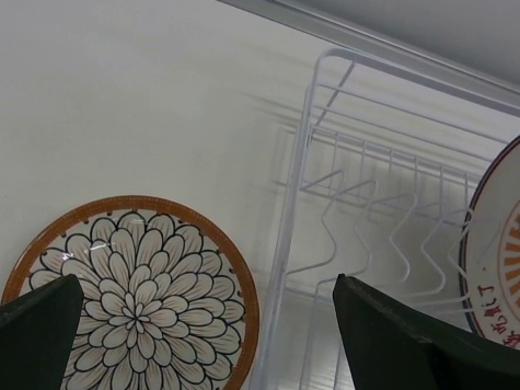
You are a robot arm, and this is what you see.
- Suppose the planner mirrors the frame horizontally. Which side, left or right, holds the rack at (396, 145)?
- Left.
- If this image were projected onto a see-through screen, is the rack at (396, 145) on the right or left for viewers on the projector's side?
- Right.
- If the camera had to face away from the petal-patterned plate at (165, 342), which way would it rotate, left or right?
- Right.
